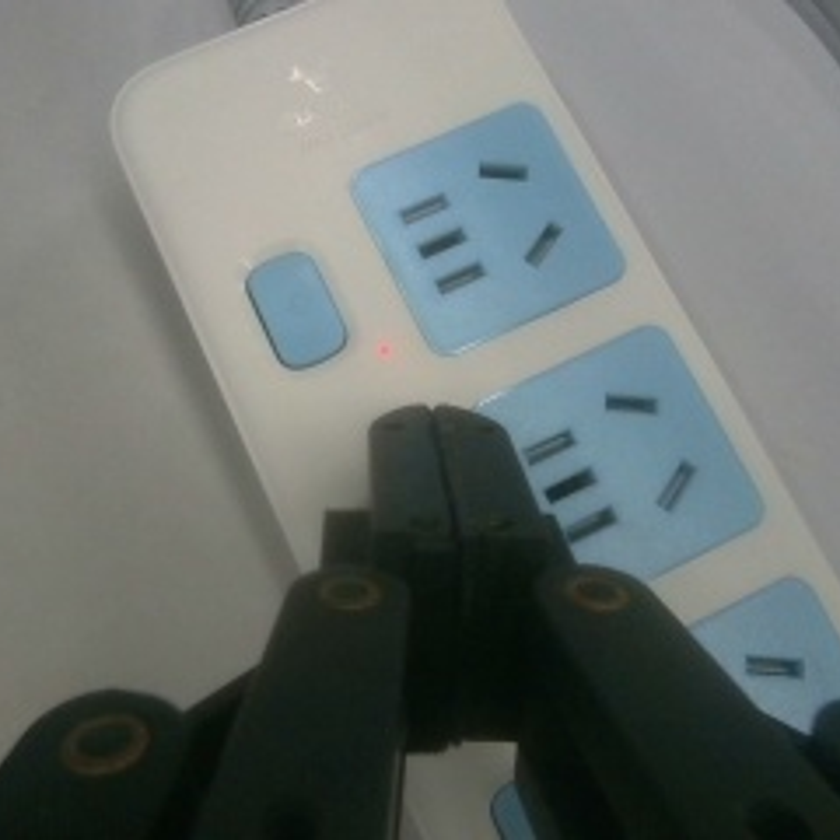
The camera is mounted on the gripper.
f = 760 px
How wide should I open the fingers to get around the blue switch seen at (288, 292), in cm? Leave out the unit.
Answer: 1.1
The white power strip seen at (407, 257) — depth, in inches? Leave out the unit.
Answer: 4.7
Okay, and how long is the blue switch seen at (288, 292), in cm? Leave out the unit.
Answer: 1.8
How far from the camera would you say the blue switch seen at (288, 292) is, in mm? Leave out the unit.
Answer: 118
